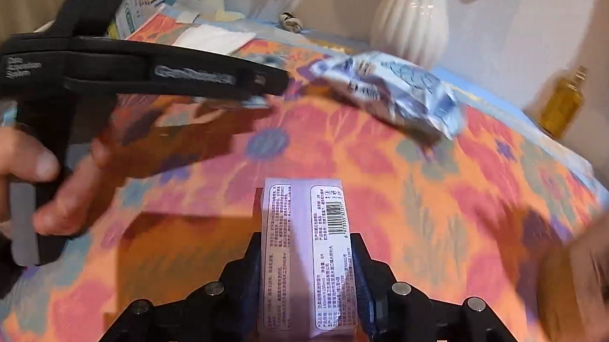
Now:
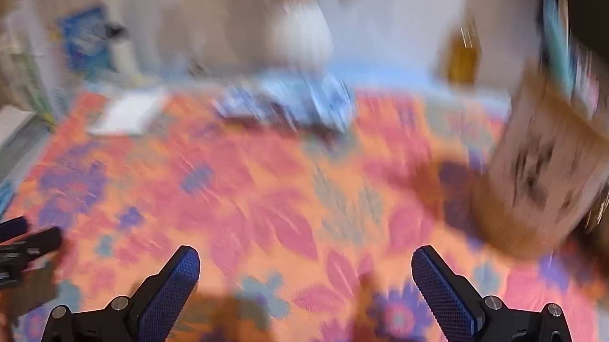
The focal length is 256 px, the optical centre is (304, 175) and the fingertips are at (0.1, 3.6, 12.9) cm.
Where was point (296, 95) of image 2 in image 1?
[406, 79]
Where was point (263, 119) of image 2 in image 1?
[361, 94]
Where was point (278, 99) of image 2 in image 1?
[384, 77]
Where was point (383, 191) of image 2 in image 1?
[469, 228]
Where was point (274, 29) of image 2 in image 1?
[388, 2]
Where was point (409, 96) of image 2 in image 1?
[509, 128]
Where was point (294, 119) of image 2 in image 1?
[397, 105]
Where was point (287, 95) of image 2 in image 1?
[395, 75]
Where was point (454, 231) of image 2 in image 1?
[518, 298]
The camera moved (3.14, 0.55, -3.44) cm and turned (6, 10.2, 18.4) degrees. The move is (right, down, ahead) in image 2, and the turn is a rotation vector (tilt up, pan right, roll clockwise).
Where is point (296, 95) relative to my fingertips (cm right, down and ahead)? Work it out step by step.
Match in image 1: (406, 79)
Lens distortion: too large to triangulate
Depth ≈ 22.8 cm
Right of the camera ≈ -0.7 cm
Down from the camera ≈ -7.4 cm
Offset = (right, down, depth) − fingertips = (-0.7, -7.4, 22.8) − (0.1, 3.6, 12.9) = (-0.8, -11.0, 9.9) cm
Would the fingertips close on that exact spot? no
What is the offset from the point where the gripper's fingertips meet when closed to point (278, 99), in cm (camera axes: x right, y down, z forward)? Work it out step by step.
Match in image 1: (384, 77)
Lens distortion: too large to triangulate
Depth ≈ 22.9 cm
Right of the camera ≈ -2.4 cm
Down from the camera ≈ -7.0 cm
Offset = (right, down, depth) − fingertips = (-2.4, -7.0, 22.9) − (0.1, 3.6, 12.9) = (-2.5, -10.6, 10.0) cm
Would the fingertips close on that exact spot? no
